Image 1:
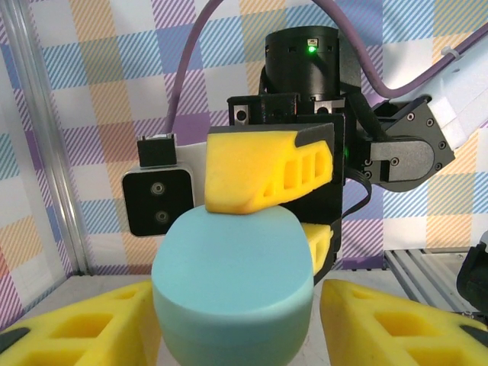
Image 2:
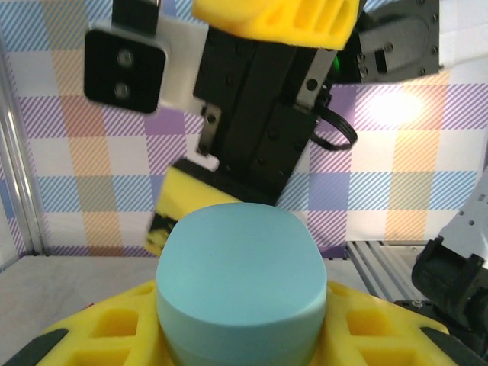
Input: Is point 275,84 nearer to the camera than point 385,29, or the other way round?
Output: point 275,84
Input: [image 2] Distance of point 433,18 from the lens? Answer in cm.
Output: 20.5 cm
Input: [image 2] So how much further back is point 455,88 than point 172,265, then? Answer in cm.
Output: 51.9 cm
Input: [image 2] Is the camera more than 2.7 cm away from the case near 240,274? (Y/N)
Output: Y
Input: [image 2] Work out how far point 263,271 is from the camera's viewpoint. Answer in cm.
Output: 6.6 cm
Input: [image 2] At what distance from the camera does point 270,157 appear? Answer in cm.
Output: 16.2 cm
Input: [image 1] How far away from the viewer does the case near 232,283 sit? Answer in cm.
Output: 6.6 cm
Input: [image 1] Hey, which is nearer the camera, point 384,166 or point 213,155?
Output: point 213,155
